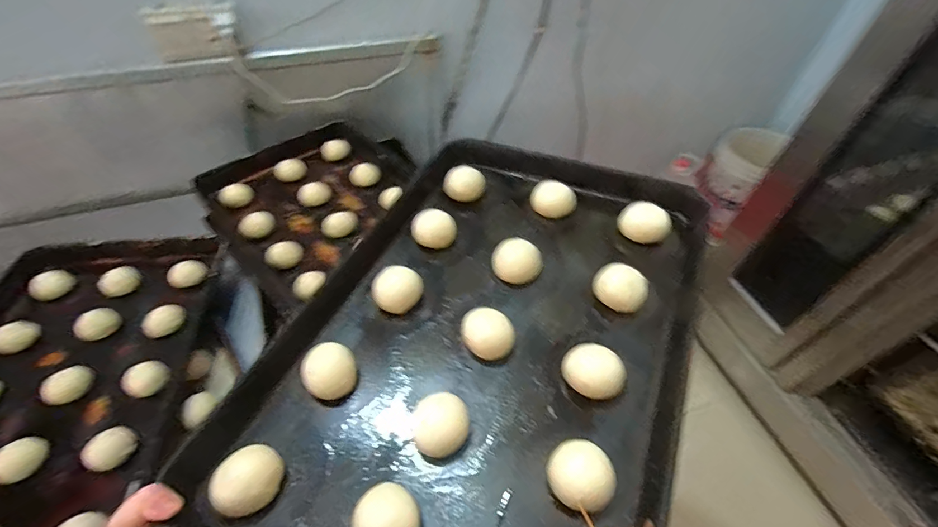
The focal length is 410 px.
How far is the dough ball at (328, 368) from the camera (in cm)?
44.1
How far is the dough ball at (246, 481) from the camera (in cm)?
37.3
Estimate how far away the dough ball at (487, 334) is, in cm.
46.3
